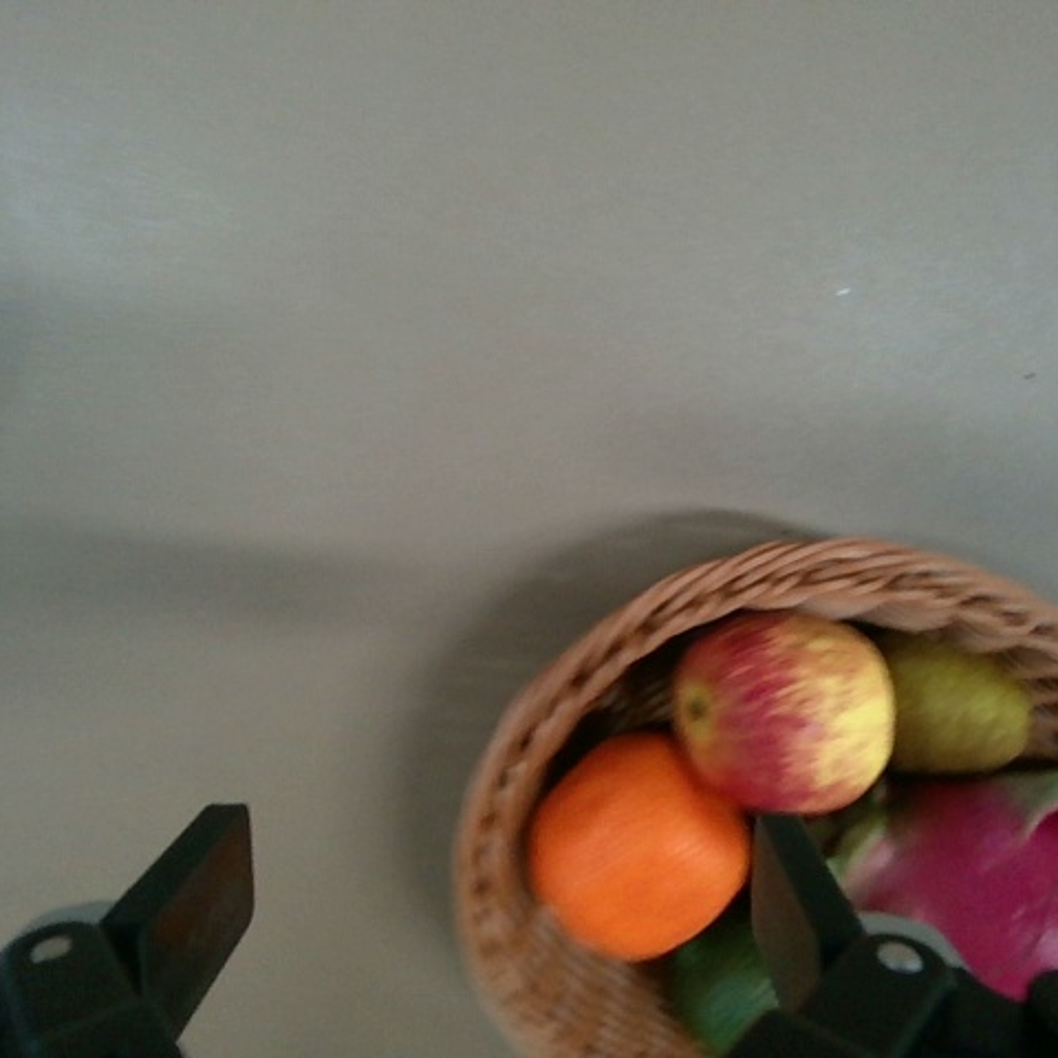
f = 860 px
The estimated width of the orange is 7.0 centimetres.
